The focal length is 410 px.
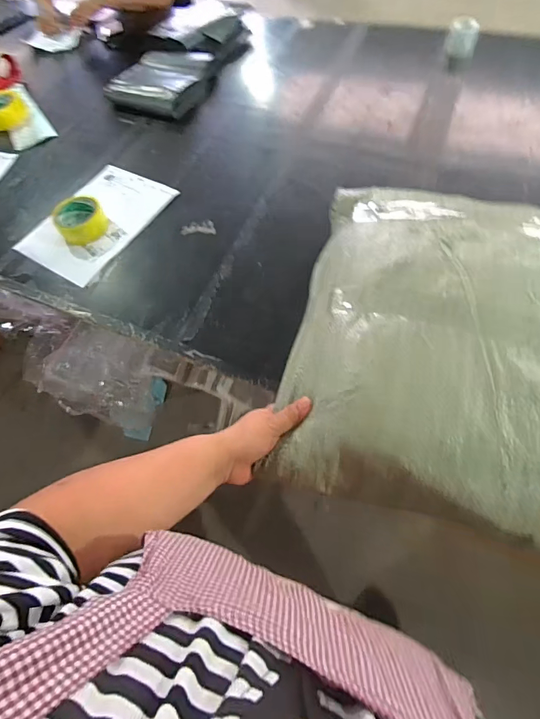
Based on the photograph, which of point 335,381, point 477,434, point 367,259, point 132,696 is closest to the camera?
point 132,696

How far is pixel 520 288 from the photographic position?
51.0 centimetres

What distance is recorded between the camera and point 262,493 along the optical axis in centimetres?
140.4

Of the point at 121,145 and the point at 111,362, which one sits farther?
the point at 111,362

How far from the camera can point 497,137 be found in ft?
3.009

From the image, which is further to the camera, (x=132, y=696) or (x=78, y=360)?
(x=78, y=360)

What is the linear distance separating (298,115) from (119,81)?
0.506 meters

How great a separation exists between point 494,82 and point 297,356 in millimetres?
1013

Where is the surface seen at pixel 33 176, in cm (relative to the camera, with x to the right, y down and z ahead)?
(-57.2, -44.2, 88.5)

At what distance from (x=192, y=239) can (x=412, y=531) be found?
3.388 ft

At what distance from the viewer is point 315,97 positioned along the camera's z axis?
97.8cm

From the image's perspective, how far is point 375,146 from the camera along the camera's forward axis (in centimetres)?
90.9

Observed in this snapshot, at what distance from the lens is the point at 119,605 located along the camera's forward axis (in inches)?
9.64

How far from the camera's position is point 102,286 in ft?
2.416

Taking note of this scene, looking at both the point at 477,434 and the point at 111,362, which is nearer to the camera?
the point at 477,434

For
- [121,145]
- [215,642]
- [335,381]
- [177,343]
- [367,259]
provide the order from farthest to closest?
[121,145] > [177,343] > [367,259] > [335,381] > [215,642]

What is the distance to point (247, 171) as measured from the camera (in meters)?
0.851

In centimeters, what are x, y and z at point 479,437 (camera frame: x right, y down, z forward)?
(20.4, 7.1, 43.7)

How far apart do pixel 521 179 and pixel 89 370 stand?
1.184 m

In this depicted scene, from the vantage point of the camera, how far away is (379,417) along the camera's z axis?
0.458 meters

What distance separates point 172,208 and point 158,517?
0.609 m

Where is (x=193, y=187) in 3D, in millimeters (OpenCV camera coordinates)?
(-168, -374, 823)

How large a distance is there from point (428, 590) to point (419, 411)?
1.010 metres
